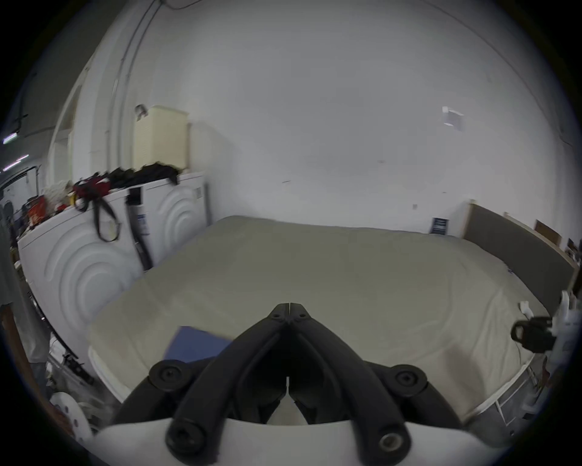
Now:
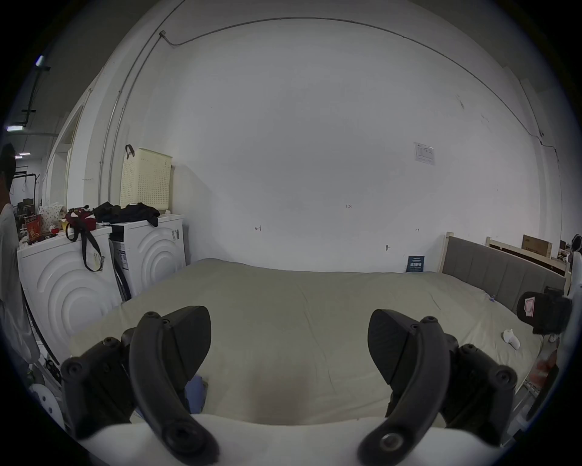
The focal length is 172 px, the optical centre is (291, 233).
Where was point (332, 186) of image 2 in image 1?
[363, 140]
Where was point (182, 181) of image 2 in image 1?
[200, 138]
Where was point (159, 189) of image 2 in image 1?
[176, 147]
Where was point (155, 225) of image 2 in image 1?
[175, 183]
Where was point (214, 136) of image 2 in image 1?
[233, 90]
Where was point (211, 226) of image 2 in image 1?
[234, 182]
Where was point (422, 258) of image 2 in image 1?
[446, 221]
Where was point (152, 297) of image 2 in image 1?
[180, 260]
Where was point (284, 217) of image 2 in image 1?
[314, 170]
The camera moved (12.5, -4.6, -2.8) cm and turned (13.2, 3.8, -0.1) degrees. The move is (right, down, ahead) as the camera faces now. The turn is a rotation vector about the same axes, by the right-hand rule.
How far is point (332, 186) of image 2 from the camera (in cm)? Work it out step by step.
Match in image 1: (363, 140)
Lens distortion: too large to triangulate
Estimated depth ≈ 114.6 cm
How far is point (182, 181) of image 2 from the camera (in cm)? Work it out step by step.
Match in image 1: (200, 138)
Lens distortion: too large to triangulate
Estimated depth ≈ 122.6 cm
